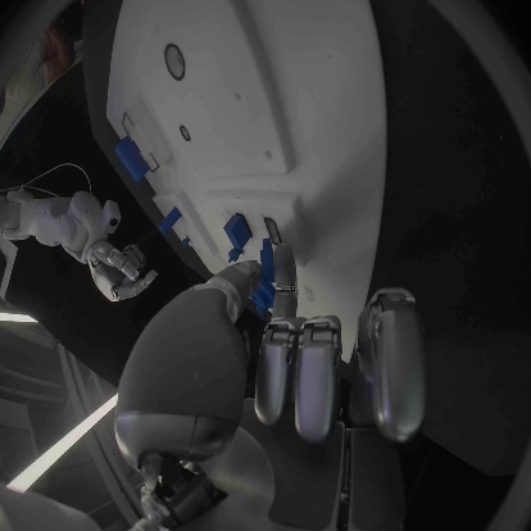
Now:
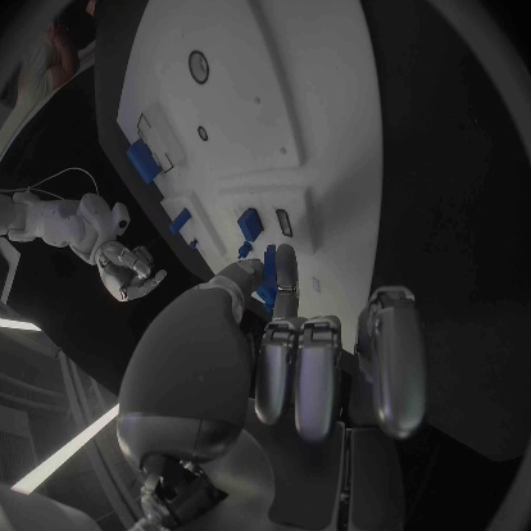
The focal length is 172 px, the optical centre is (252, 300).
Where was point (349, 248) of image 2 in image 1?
[343, 261]
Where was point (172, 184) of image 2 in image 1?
[162, 181]
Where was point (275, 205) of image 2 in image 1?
[262, 213]
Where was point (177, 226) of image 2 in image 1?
[169, 223]
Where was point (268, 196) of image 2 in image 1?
[255, 203]
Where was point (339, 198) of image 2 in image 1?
[332, 208]
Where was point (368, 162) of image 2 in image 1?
[367, 171]
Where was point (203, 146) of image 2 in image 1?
[187, 146]
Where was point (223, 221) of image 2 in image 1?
[213, 222]
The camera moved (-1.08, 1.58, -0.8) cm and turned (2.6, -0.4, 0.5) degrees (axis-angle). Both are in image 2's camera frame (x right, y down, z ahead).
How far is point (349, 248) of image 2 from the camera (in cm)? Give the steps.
In image 1: (343, 261)
Lens distortion: too large to triangulate
Depth by eye: about 12.5 cm
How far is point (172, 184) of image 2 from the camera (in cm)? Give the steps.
In image 1: (162, 181)
Lens distortion: too large to triangulate
Depth by eye: about 25.4 cm
